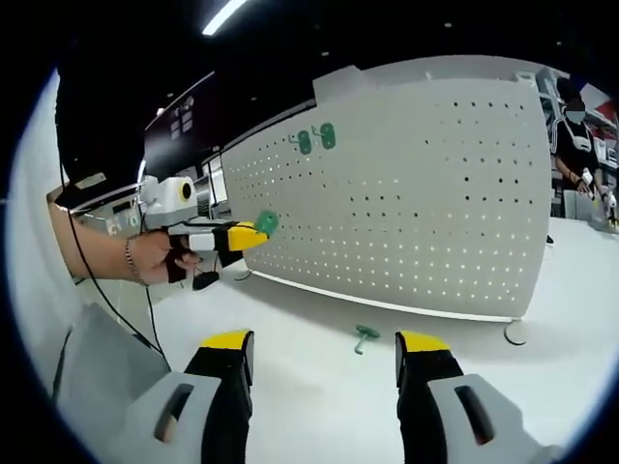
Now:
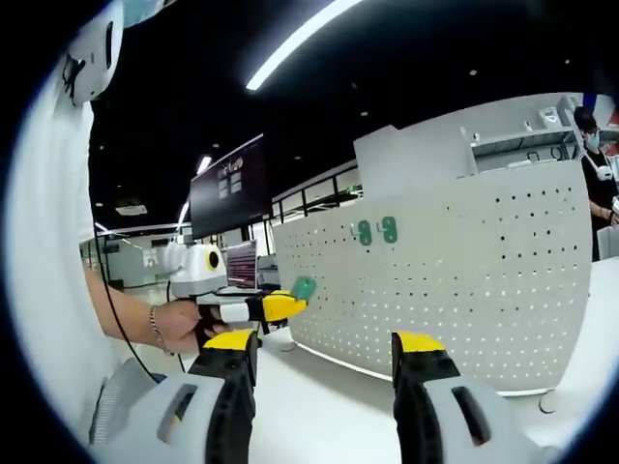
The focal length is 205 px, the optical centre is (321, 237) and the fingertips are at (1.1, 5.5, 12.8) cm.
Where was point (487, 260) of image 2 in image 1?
[439, 170]
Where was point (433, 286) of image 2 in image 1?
[391, 206]
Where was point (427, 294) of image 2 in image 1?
[386, 214]
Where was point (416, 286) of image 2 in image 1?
[373, 206]
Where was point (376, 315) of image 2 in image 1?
[333, 239]
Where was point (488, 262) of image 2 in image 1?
[440, 177]
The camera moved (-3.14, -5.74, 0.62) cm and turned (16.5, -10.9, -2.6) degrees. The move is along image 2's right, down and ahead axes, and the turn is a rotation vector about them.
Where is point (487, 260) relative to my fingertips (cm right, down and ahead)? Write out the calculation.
Match in image 1: (439, 170)
Lens distortion: too large to triangulate
Depth ≈ 21.3 cm
Right of the camera ≈ 23.1 cm
Down from the camera ≈ 3.2 cm
From the fingertips = (right, down, depth) − fingertips = (23.1, 3.2, 21.3) − (1.1, 5.5, 12.8) = (22.0, -2.3, 8.5) cm
Would closing now pinch that exact spot? no
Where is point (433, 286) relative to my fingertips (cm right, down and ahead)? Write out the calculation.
Match in image 1: (391, 206)
Lens distortion: too large to triangulate
Depth ≈ 27.7 cm
Right of the camera ≈ 17.4 cm
Down from the camera ≈ 7.6 cm
From the fingertips = (right, down, depth) − fingertips = (17.4, 7.6, 27.7) − (1.1, 5.5, 12.8) = (16.3, 2.1, 14.9) cm
Would closing now pinch that exact spot? no
